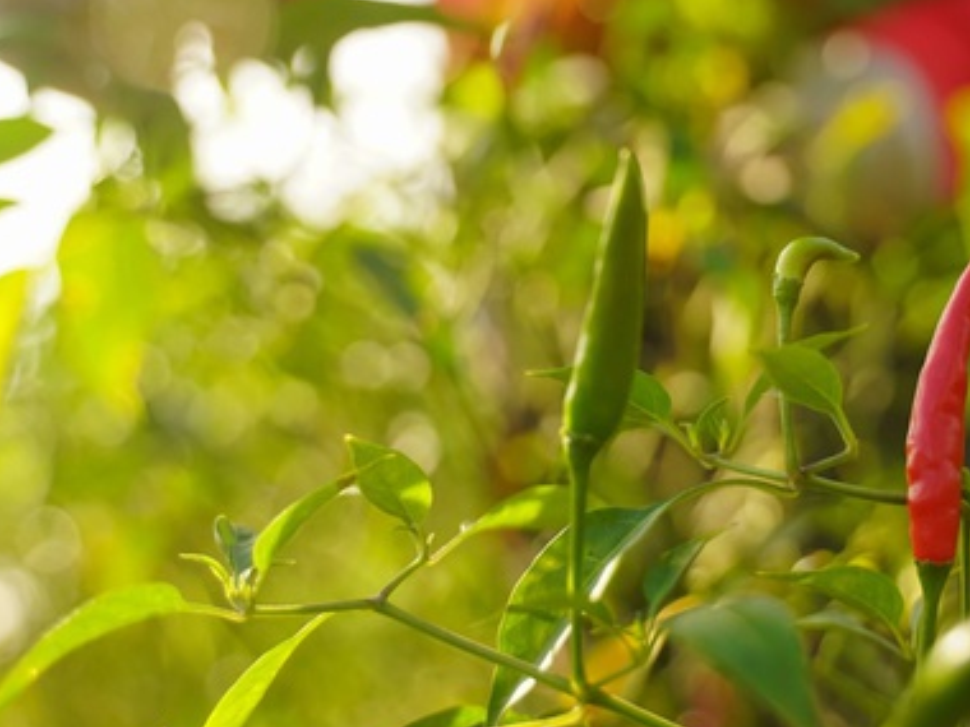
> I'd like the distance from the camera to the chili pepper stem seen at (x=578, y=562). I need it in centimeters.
37.3 centimeters
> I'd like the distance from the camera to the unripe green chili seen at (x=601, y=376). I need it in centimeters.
37.3 centimeters
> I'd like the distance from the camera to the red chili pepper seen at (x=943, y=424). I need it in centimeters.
39.4 centimeters
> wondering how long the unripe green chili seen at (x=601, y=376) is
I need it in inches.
3.4 inches
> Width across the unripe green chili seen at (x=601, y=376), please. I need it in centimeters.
1.0 centimeters
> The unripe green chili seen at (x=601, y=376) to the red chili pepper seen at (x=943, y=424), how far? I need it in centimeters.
6.2 centimeters
